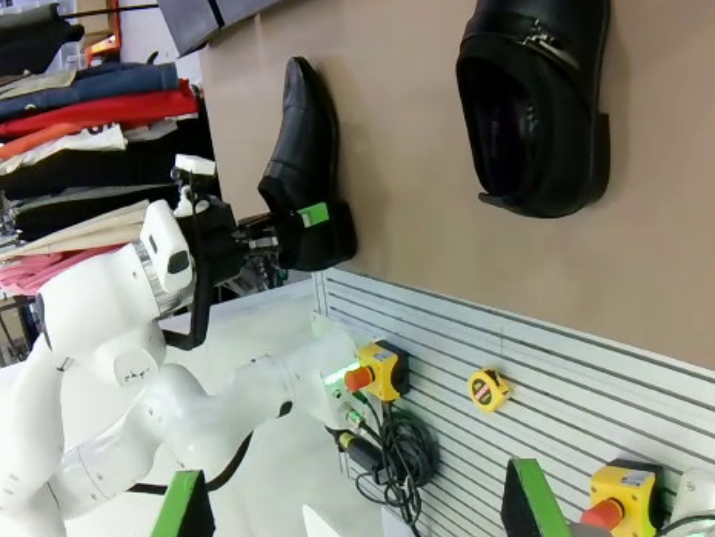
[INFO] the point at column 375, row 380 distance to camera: 922 mm
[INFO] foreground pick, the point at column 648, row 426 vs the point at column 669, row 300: the point at column 669, row 300
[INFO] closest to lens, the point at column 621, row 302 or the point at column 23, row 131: the point at column 621, row 302
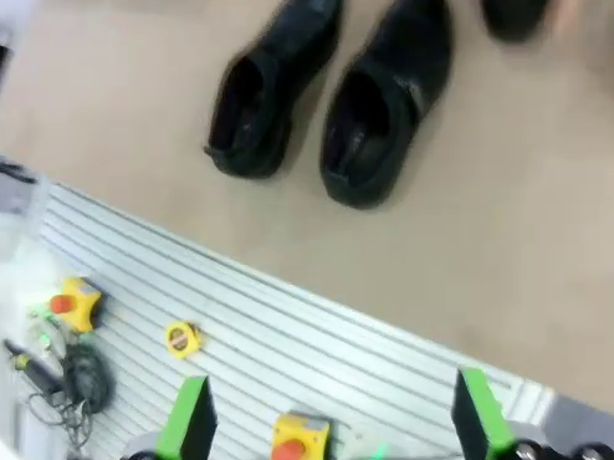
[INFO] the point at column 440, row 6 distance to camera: 431 mm
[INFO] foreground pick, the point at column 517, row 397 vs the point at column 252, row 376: the point at column 517, row 397
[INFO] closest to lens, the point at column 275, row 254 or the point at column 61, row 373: the point at column 275, row 254
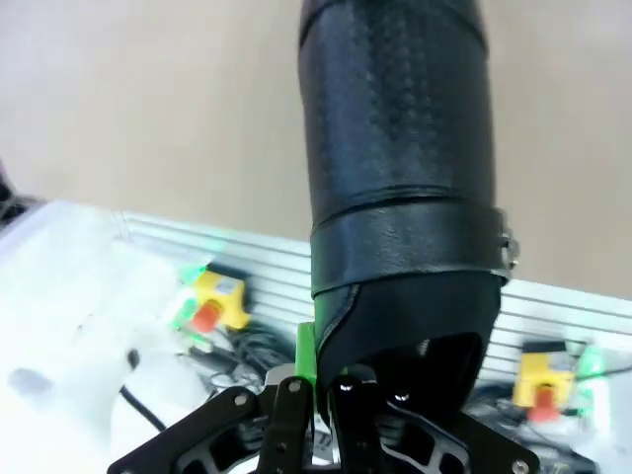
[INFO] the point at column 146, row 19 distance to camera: 201 mm
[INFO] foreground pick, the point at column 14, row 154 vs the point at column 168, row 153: the point at column 168, row 153
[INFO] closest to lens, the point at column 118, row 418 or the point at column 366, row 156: the point at column 366, row 156
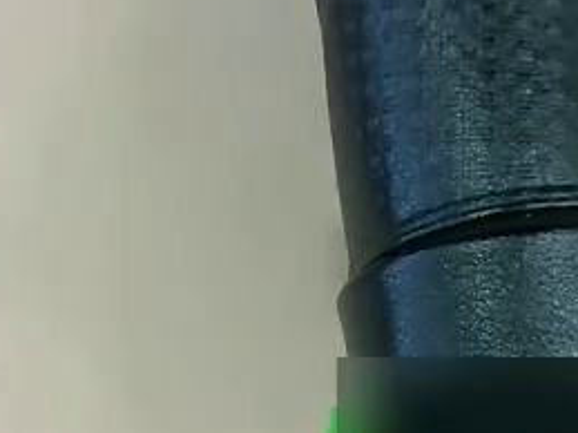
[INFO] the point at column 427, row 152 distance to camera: 119 mm
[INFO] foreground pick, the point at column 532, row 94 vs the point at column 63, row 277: the point at column 532, row 94
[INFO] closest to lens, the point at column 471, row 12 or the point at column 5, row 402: the point at column 471, row 12
